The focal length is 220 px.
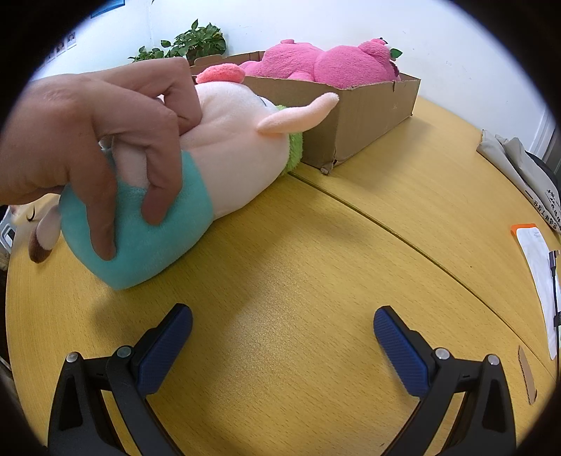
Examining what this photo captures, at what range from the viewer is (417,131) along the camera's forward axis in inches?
11.50

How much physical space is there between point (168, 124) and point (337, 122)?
0.125m

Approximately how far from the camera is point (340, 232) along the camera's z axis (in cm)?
15.0

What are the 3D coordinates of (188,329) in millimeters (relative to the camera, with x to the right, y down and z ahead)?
(-51, 47, 102)

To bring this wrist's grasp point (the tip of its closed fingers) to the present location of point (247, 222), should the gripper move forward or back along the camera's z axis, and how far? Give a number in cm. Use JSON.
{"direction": "forward", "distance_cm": 2.7}

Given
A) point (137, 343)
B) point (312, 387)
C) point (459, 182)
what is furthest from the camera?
point (459, 182)

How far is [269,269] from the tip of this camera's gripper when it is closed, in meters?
0.022

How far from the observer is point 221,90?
0.325 ft

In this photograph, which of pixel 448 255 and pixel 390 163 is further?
pixel 390 163

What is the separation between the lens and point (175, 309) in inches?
3.75

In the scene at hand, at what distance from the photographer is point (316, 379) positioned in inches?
3.69

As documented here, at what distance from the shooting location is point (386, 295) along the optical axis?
0.396 ft

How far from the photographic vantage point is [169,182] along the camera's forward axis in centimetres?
8.6

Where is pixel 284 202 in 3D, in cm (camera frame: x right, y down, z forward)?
(0.2, -3.2, 16.9)

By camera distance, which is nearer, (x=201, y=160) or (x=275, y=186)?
(x=201, y=160)

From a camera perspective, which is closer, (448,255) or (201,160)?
(201,160)

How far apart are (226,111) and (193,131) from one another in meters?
0.022

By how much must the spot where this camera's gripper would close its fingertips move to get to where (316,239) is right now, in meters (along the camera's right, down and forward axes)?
(0.023, -0.039, 0.018)

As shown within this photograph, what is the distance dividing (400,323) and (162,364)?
0.355ft

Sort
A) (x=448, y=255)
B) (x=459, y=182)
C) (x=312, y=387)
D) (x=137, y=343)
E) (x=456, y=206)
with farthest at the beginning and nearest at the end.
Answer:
(x=459, y=182), (x=456, y=206), (x=448, y=255), (x=312, y=387), (x=137, y=343)

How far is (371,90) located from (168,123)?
17.8cm

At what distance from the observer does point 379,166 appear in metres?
0.204

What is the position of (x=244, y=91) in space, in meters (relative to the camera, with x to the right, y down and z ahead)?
(-0.023, -0.092, 0.107)

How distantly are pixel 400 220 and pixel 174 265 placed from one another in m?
0.176

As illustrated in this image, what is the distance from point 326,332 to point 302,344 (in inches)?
0.58

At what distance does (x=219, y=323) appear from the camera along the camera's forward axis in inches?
4.41

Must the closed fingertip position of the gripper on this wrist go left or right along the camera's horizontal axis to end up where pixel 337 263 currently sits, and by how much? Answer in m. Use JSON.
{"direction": "right", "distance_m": 0.035}
